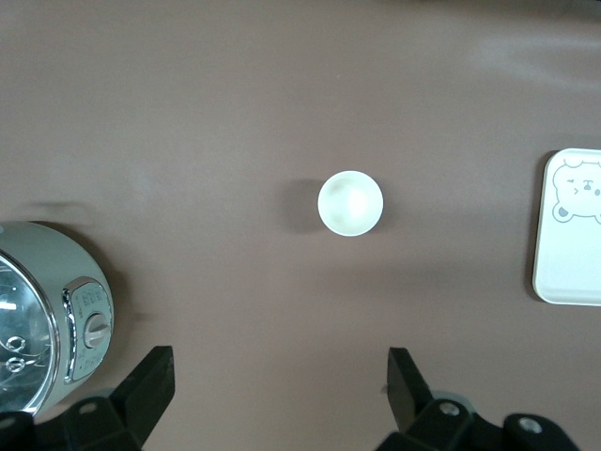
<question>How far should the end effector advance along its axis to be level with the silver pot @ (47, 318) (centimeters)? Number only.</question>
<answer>21.2</answer>
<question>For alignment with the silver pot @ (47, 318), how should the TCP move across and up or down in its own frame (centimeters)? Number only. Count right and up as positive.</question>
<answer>-26.0, -5.1</answer>
